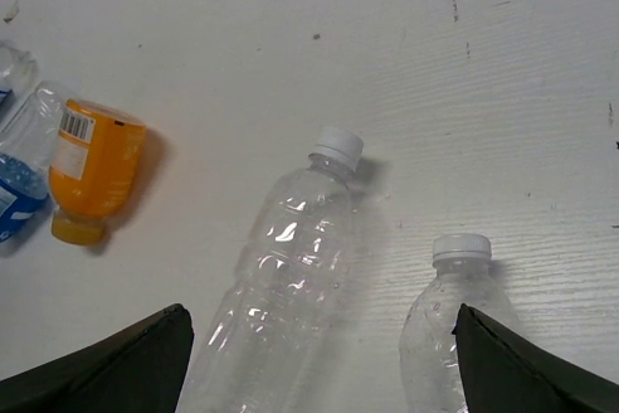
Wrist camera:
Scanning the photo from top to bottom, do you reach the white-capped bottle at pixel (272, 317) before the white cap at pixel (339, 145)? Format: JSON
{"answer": "no"}
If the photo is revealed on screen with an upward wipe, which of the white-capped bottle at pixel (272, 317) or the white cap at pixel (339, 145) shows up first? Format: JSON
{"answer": "the white-capped bottle"}
